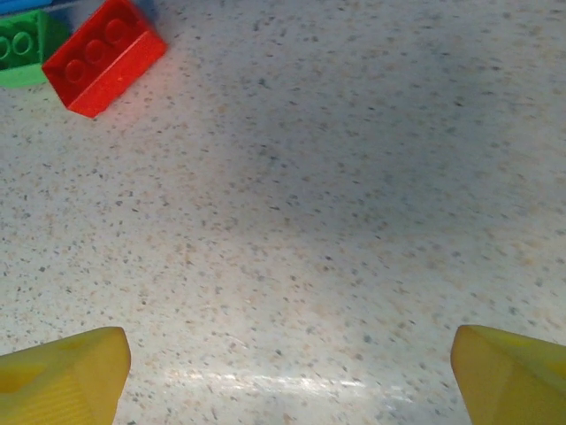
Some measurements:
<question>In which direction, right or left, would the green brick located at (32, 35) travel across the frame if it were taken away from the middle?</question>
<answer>Left.</answer>
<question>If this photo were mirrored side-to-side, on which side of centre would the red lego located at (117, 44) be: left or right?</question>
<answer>Right.</answer>
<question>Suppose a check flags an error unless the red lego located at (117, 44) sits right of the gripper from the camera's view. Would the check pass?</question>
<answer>No.</answer>
